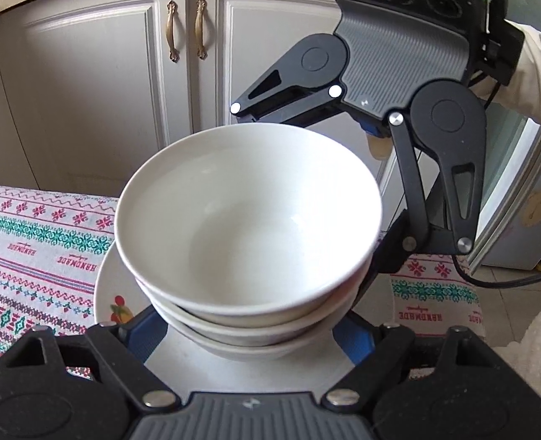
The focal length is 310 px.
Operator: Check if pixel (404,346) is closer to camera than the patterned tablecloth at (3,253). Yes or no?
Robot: Yes.
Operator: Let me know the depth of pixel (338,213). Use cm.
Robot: Approx. 14.4 cm.
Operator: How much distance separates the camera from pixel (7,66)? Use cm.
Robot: Approx. 58.5 cm.
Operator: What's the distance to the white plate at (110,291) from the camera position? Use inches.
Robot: Approx. 6.6 in.
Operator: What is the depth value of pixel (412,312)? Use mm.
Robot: Approx. 222 mm.
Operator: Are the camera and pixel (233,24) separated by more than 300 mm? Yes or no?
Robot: Yes.
